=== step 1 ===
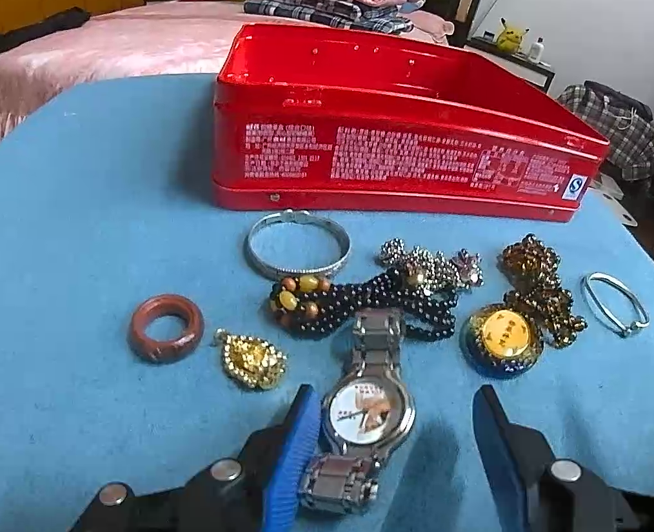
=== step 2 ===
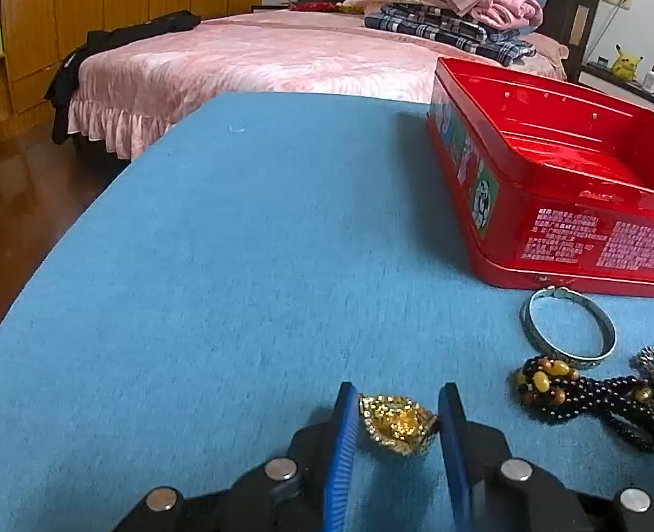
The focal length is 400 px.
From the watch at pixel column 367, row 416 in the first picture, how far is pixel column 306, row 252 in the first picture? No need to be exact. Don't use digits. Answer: Ninety-four millimetres.
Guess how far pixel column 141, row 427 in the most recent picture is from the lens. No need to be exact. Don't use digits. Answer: One hundred twenty-six millimetres.
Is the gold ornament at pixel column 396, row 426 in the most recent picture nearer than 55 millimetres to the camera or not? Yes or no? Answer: No.
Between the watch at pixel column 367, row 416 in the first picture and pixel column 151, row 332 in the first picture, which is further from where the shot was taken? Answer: Pixel column 151, row 332 in the first picture.
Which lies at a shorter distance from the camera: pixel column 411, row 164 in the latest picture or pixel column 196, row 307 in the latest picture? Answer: Pixel column 196, row 307 in the latest picture.
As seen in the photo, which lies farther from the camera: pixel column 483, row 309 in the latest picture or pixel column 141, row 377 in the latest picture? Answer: Pixel column 483, row 309 in the latest picture.
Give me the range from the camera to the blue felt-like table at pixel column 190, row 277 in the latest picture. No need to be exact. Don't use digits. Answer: One hundred eighty-five millimetres.
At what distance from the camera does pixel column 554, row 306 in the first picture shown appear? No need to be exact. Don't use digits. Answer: One hundred sixty-three millimetres.
